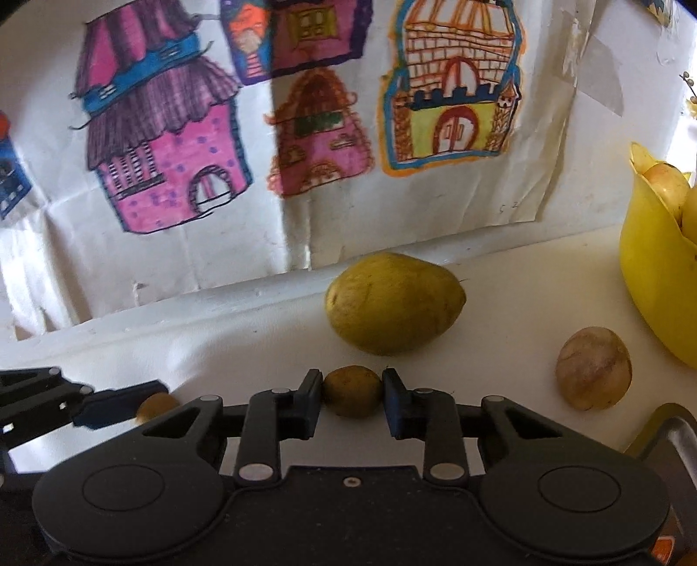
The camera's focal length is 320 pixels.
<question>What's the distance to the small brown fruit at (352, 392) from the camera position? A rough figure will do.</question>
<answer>130 mm</answer>
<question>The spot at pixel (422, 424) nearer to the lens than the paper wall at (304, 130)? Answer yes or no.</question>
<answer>yes</answer>
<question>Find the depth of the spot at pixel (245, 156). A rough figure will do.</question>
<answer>125 mm</answer>
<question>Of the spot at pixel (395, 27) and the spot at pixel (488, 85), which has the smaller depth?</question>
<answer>the spot at pixel (395, 27)</answer>
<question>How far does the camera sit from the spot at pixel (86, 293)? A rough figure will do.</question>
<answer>136 mm</answer>
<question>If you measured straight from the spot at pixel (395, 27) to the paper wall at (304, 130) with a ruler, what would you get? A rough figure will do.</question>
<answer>62 mm</answer>
